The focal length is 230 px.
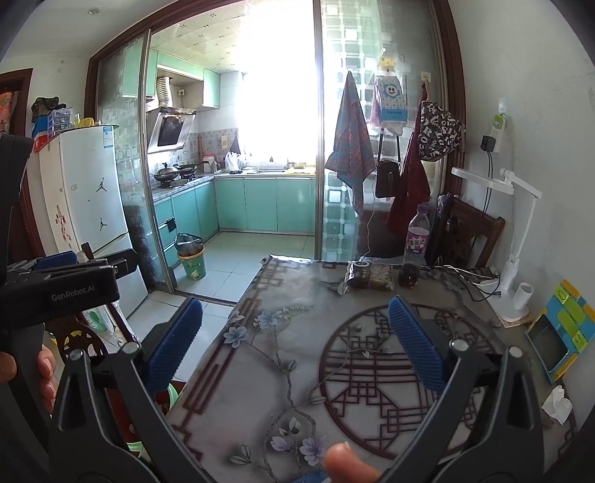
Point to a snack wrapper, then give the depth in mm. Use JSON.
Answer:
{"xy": [369, 275], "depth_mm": 634}

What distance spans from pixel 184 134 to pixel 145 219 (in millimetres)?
1572

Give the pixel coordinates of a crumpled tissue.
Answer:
(556, 404)

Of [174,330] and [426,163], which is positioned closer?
[174,330]

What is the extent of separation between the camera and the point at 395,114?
2.876 feet

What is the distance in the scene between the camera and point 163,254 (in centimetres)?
163.2

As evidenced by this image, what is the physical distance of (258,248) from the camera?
256.6 centimetres

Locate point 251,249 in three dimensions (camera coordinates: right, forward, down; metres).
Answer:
(-0.504, 2.525, 0.185)

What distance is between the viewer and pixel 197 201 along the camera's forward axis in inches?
96.23

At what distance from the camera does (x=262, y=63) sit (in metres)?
2.470

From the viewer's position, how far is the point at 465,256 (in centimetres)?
80.1

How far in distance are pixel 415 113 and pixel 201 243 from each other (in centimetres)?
191.6

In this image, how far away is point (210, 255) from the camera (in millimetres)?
2388

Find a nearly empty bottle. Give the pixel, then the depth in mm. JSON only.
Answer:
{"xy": [412, 248], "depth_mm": 571}

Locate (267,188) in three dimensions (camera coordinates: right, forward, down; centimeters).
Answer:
(-33.9, 269.3, -53.1)

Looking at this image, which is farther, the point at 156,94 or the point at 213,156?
the point at 213,156

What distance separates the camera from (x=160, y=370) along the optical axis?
0.069 m

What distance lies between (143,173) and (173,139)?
128.7 cm

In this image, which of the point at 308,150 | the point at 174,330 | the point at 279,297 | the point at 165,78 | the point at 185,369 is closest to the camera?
the point at 174,330

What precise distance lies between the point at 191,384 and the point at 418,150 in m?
1.184
